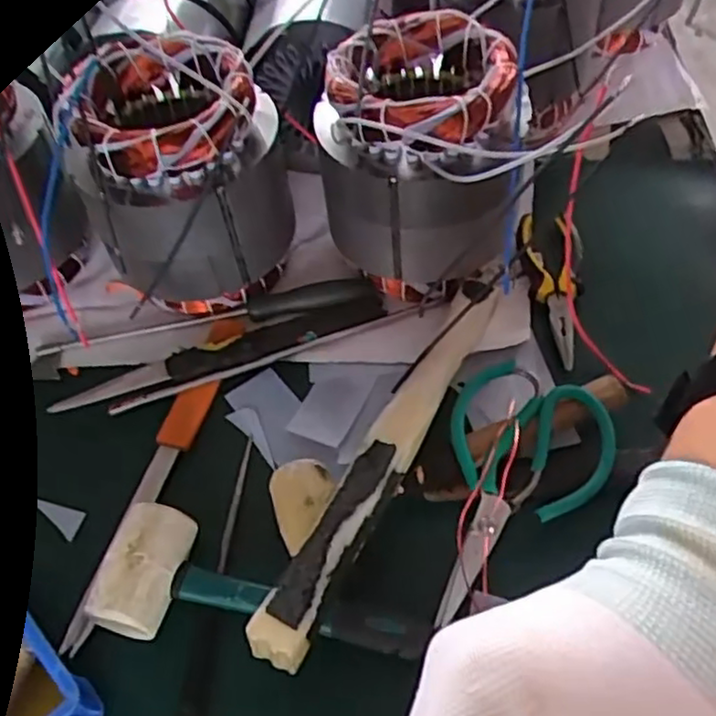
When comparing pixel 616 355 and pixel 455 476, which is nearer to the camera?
pixel 455 476

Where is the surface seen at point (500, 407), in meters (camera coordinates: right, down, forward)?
(0.103, 0.036, 0.503)

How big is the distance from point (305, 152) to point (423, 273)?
219 millimetres

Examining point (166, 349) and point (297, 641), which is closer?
point (297, 641)

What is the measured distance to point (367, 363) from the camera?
0.549 metres

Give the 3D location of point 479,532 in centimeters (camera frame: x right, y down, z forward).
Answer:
(7.6, 11.0, 43.7)

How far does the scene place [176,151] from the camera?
1.497ft

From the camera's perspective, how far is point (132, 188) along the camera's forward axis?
486 mm

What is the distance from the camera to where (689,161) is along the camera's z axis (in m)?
0.664

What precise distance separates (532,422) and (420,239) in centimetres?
15.2

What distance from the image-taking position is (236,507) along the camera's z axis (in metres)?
0.491

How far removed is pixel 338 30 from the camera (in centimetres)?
57.0

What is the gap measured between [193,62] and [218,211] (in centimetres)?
11.8

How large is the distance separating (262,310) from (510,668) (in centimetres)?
43.4

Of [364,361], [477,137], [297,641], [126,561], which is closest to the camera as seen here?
[297,641]

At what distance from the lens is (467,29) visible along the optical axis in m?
0.490

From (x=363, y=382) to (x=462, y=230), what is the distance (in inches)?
5.36

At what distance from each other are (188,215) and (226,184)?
3.6 cm

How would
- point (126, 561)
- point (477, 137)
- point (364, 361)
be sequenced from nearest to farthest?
1. point (126, 561)
2. point (477, 137)
3. point (364, 361)

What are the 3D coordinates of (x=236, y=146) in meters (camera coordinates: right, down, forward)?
(-0.088, -0.153, 0.505)

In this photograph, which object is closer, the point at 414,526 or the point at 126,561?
the point at 126,561

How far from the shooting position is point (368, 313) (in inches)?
22.24

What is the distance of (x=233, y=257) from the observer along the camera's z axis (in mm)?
525
